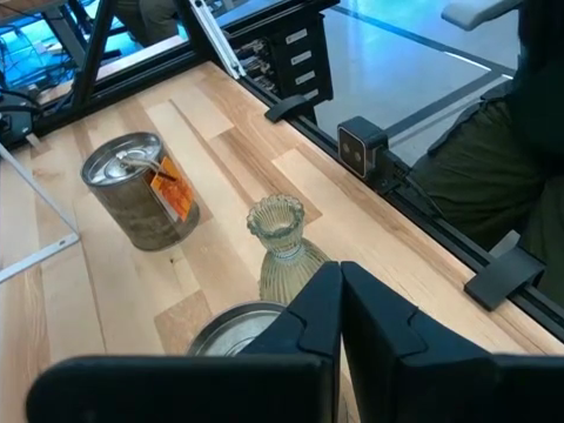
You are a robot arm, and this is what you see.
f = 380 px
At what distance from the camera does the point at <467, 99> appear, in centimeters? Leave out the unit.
183.6
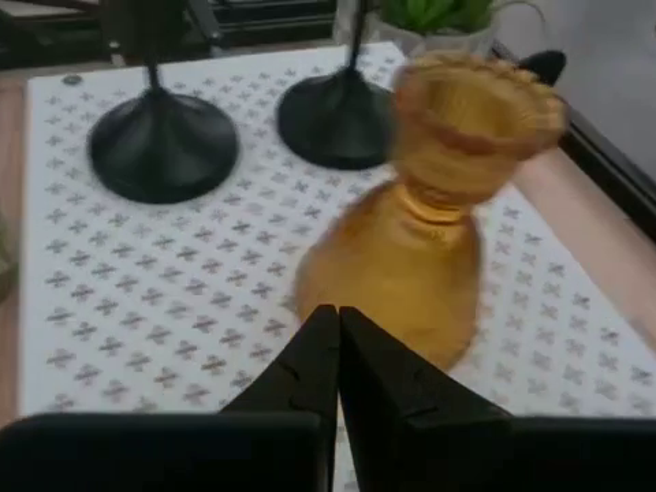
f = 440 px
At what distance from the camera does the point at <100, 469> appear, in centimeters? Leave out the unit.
3.4
